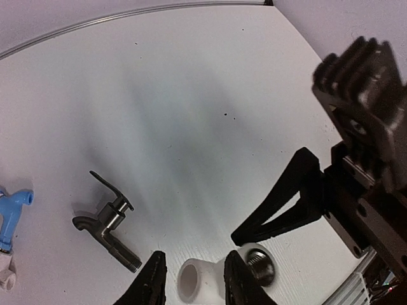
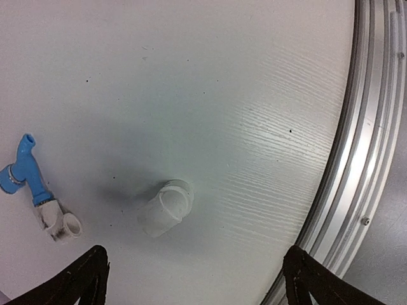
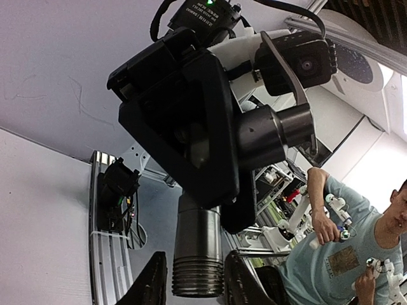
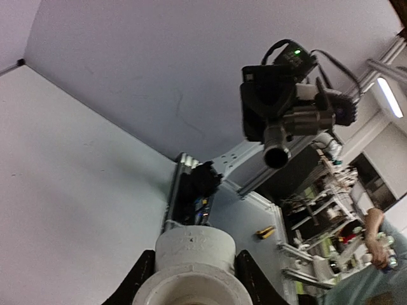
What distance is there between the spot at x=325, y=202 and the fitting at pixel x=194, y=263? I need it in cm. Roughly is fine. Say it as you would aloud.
one hundred ninety-seven centimetres
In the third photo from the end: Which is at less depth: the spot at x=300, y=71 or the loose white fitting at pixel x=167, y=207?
the loose white fitting at pixel x=167, y=207
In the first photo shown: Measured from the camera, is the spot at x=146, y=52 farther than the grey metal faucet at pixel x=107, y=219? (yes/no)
yes
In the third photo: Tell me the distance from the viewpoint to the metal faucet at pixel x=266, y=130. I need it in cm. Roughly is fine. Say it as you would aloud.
nine centimetres
